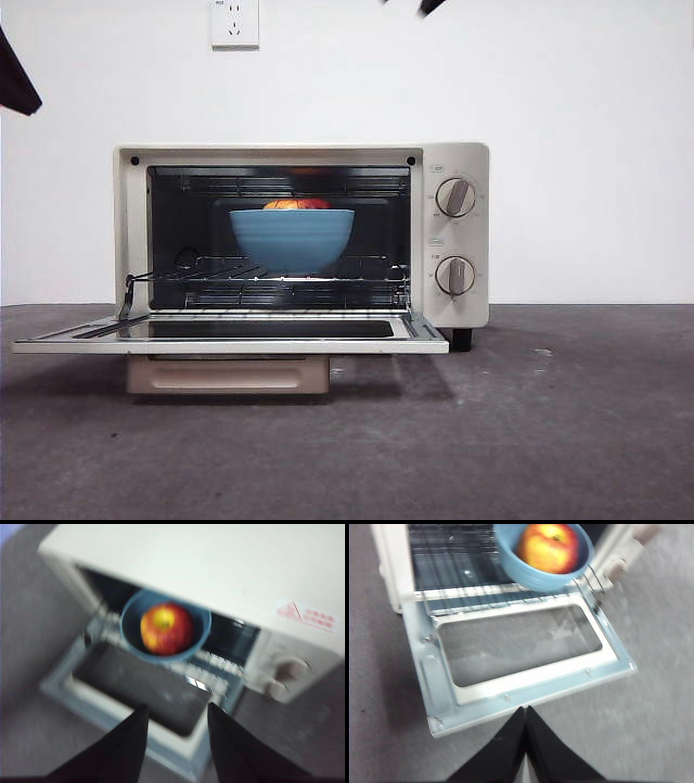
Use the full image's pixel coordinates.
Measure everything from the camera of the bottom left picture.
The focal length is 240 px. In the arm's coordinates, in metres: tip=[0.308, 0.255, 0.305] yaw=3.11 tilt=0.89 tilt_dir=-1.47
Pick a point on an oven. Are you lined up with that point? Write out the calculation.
Oven: at (216, 567)
Where the gripper would land if lowered vertically: (204, 762)
Gap right in the picture ≈ 0.030 m
Gap up in the picture ≈ 0.165 m
Picture right, in the arm's axes = (cos(yaw), sin(yaw)) = (cos(3.11), sin(3.11)) = (-1.000, 0.032)
Picture up, in the arm's axes = (-sin(yaw), cos(yaw)) = (-0.032, -1.000)
Move = gap right * picture right + gap up * picture up = 0.030 * (-1.000, 0.032) + 0.165 * (-0.032, -1.000) = (-0.035, -0.164) m
Target = tip + move = (0.308, 0.255) + (-0.035, -0.164) = (0.273, 0.091) m
Distance to move = sqrt((-0.035)^2 + (-0.164)^2) = 0.168 m
Lined up (within 0.02 m)? 0.168 >= 0.02, so no
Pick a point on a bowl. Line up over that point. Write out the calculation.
Bowl: at (130, 627)
Where the gripper would land if lowered vertically: (204, 762)
Gap right in the picture ≈ -0.086 m
Gap up in the picture ≈ 0.156 m
Picture right, in the arm's axes = (cos(yaw), sin(yaw)) = (cos(3.11), sin(3.11)) = (-1.000, 0.032)
Picture up, in the arm's axes = (-sin(yaw), cos(yaw)) = (-0.032, -1.000)
Move = gap right * picture right + gap up * picture up = -0.086 * (-1.000, 0.032) + 0.156 * (-0.032, -1.000) = (0.081, -0.159) m
Target = tip + move = (0.308, 0.255) + (0.081, -0.159) = (0.389, 0.096) m
Distance to move = sqrt(0.081^2 + (-0.159)^2) = 0.178 m
Lined up before moving (within 0.02 m)? 0.178 >= 0.02, so no
